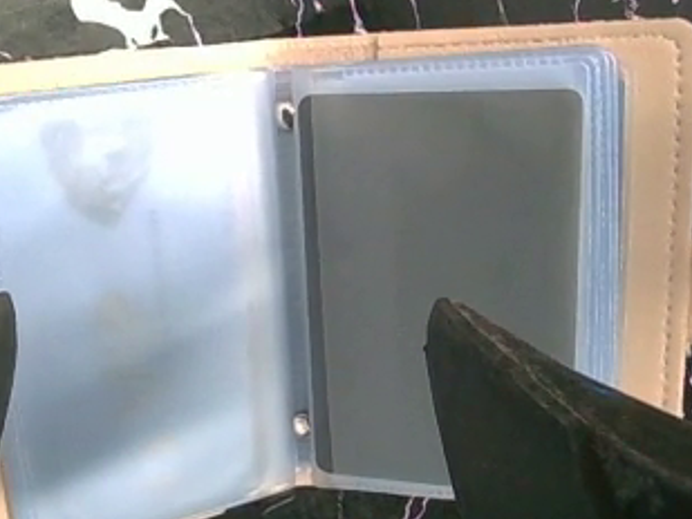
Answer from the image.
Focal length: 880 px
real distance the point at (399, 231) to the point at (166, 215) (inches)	1.8
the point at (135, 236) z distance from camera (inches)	6.7
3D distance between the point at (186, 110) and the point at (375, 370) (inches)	2.6
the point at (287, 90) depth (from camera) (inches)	7.0
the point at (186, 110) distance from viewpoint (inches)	6.7
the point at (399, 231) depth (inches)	7.0
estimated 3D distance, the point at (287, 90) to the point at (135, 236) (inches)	1.7
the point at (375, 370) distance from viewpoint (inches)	7.5
